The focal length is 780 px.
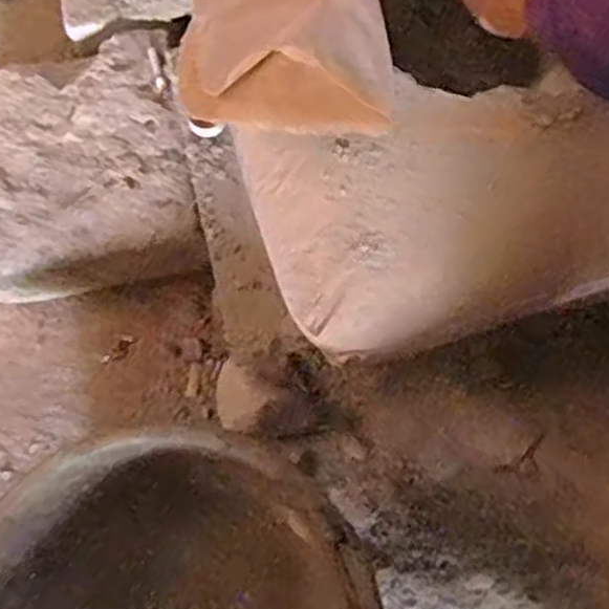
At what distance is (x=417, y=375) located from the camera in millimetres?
657

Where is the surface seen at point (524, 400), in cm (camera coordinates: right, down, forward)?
(18.3, 7.9, 65.4)

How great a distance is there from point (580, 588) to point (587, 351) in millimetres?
180

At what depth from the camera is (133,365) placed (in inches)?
26.70

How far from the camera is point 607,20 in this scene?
0.390 meters

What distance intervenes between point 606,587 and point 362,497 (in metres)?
0.197

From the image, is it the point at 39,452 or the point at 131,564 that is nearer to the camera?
the point at 131,564

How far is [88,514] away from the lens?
0.528 metres

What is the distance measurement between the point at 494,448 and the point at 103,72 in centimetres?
44.6

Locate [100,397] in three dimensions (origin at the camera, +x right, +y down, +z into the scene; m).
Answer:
(-0.168, 0.075, 0.670)

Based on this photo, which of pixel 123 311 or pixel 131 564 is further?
pixel 123 311

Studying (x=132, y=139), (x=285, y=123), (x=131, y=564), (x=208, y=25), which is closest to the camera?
(x=285, y=123)

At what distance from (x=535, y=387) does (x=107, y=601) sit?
14.16 inches

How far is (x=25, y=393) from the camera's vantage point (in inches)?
26.64

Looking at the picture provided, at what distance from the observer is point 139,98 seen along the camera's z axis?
62.8cm

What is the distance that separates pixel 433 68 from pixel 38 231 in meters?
0.326

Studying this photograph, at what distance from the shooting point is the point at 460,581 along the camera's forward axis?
629 millimetres

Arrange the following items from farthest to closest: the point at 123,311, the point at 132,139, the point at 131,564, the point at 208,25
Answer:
the point at 123,311 → the point at 132,139 → the point at 131,564 → the point at 208,25

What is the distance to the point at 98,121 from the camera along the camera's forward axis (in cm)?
62.7

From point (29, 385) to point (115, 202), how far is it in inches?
7.11

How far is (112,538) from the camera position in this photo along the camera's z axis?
0.529m

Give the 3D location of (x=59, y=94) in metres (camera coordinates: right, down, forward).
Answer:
(-0.202, -0.173, 0.638)
